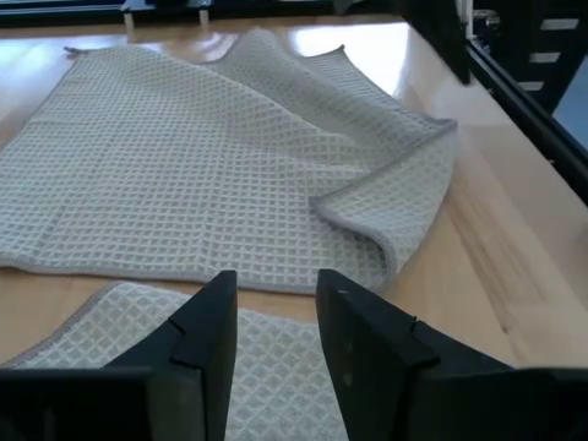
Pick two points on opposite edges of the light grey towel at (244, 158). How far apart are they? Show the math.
True size ≈ 36.5 cm
Opposite edges: (8, 144), (451, 172)
Size in pixels = √((451 − 8)² + (172 − 144)²) = 444 px
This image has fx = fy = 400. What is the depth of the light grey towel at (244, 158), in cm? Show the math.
Depth = focal length × true size ÷ size in pixels = 400 × 36.5 ÷ 444 = 32.9 cm
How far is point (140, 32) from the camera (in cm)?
54.8
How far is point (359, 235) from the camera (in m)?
0.254
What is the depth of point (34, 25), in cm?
58.7
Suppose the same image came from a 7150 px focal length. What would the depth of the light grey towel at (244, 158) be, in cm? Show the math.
Depth = focal length × true size ÷ size in pixels = 7150 × 36.5 ÷ 444 = 587.8 cm
